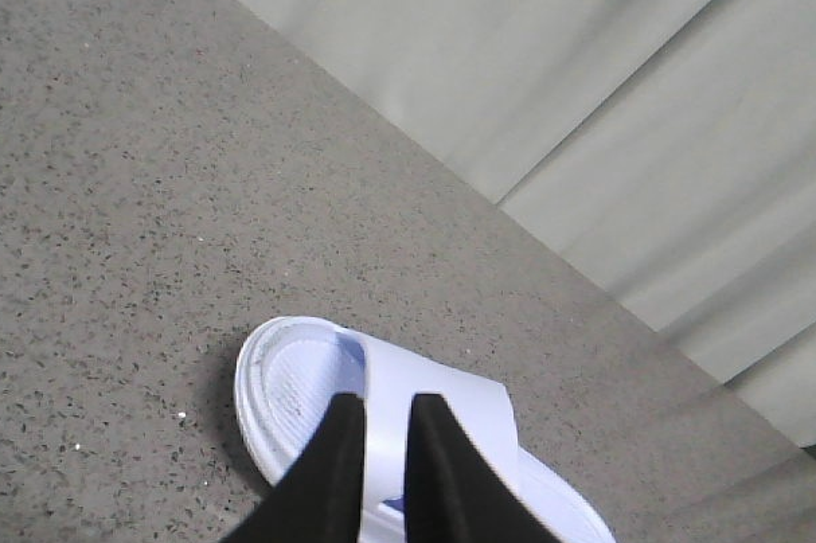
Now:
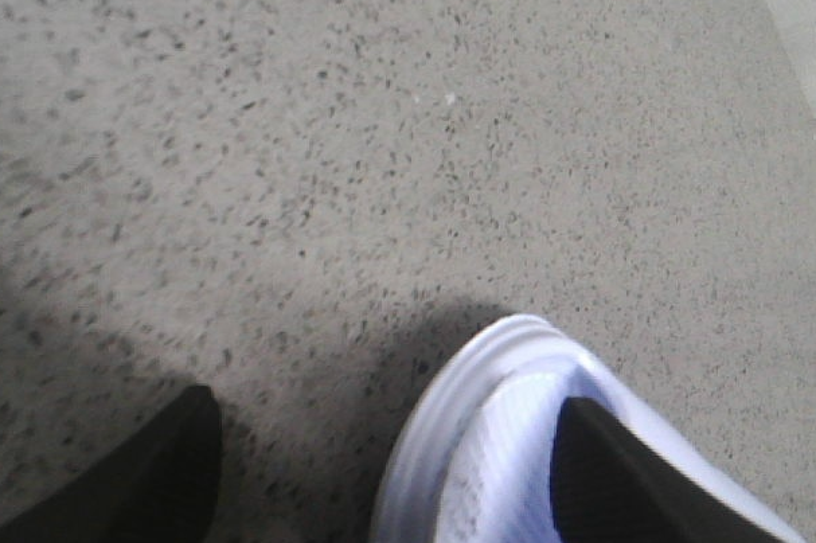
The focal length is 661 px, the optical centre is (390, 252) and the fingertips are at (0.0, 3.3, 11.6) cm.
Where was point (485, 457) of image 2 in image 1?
[293, 379]
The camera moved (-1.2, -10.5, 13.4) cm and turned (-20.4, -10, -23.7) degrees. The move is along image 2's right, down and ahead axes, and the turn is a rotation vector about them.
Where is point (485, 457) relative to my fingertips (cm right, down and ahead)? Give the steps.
Same point in image 1: (293, 379)
Lens distortion: small
Corrected for the turn = (293, 379) rotated by (20.4, 10, 23.7) degrees = (413, 121)
Disparity in y = 121 − 457 = -336 px
Pixels from centre = 121 − 252 = -131 px
Depth = (focal length × move down − pixels from centre × move ahead) / disparity = (661 × (-10.5) − (-131) × 13.4) / (-336) = (-6940.5 − (-1755.4)) / (-336) = -5185.1 / (-336) = 15.4 cm
Right of the camera = (x − centre x) × depth / focal length = (485 − 390) × 15.4 / 661 = 2.2 cm
Down from the camera = (y − centre y) × depth / focal length = (457 − 252) × 15.4 / 661 = 4.8 cm
Offset = (right, down, depth) − fingertips = (2.2, 4.8, 15.4) − (0.0, 3.3, 11.6) = (2.2, 1.5, 3.8) cm
Would closing now pinch that exact spot? no
